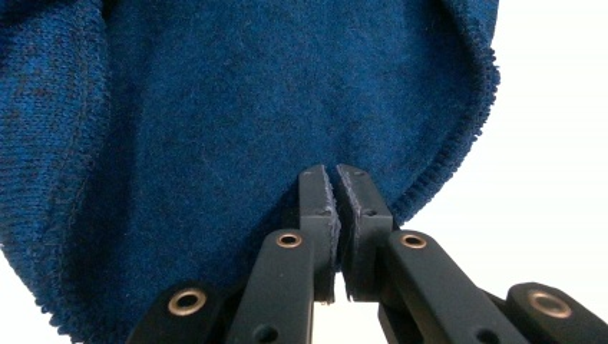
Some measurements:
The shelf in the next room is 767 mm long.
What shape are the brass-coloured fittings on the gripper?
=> They are round.
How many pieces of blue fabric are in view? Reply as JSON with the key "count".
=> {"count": 1}
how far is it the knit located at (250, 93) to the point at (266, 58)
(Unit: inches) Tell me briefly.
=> roughly 0.5 in
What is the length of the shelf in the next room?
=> 767 mm
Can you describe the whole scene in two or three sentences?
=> A piece of dark blue fabric with a stitched, bumpy edge fills much of the view, lying against a plain white background. A black gripper with brass-coloured fittings reaches in from the bottom, its finger tips close together over the fabric.
